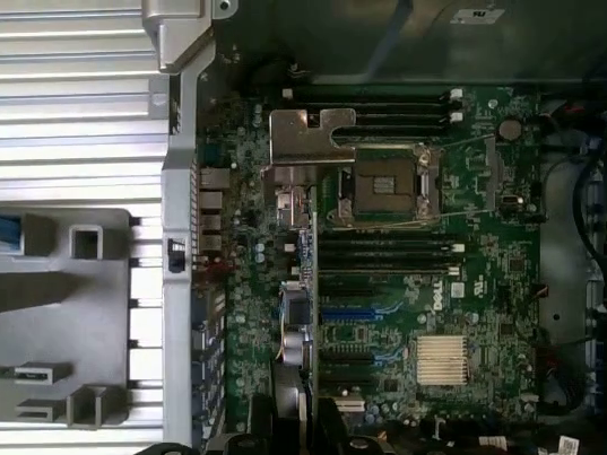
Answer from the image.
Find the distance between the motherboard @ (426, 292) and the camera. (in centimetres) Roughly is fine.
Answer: 40 centimetres, roughly.
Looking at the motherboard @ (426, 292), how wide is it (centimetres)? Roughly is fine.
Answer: 30 centimetres or so.
